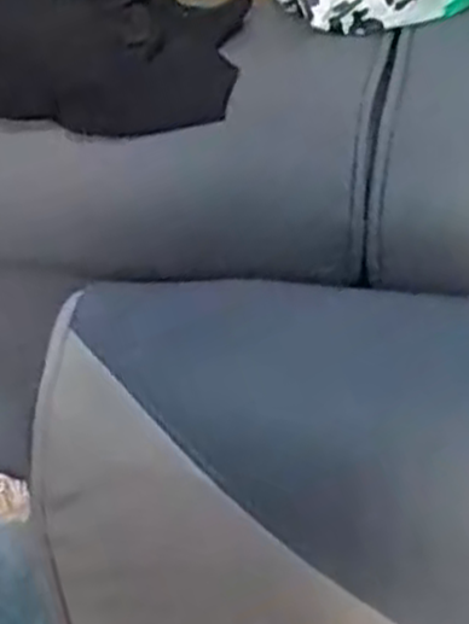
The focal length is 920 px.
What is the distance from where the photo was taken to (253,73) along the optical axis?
22.77 inches

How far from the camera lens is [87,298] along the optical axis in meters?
0.534

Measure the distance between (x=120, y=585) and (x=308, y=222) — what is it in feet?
0.782

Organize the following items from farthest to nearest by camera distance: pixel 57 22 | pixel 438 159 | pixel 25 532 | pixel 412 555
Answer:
1. pixel 25 532
2. pixel 57 22
3. pixel 438 159
4. pixel 412 555

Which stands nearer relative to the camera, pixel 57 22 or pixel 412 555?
pixel 412 555

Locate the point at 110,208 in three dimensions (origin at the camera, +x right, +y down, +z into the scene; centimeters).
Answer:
(-8.2, -6.9, 60.9)

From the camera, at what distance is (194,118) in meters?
0.553

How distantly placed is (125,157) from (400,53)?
7.60 inches

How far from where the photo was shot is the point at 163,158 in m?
0.569

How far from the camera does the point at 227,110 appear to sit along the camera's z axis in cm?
55.7

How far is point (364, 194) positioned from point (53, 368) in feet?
0.693

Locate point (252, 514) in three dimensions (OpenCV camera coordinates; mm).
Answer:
(9, 107, 486)

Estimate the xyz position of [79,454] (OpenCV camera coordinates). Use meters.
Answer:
(-0.086, 0.079, 0.510)

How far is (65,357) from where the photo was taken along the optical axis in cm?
52.6

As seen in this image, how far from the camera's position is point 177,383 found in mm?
513

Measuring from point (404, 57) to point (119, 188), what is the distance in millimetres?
204

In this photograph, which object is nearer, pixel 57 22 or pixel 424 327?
pixel 424 327

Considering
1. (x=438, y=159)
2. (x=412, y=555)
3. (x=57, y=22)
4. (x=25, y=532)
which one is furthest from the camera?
(x=25, y=532)

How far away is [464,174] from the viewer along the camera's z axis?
0.551 metres

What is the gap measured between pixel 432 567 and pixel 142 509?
6.12 inches

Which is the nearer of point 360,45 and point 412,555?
point 412,555

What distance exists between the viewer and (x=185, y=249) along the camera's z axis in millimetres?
628

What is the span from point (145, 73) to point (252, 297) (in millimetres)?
165
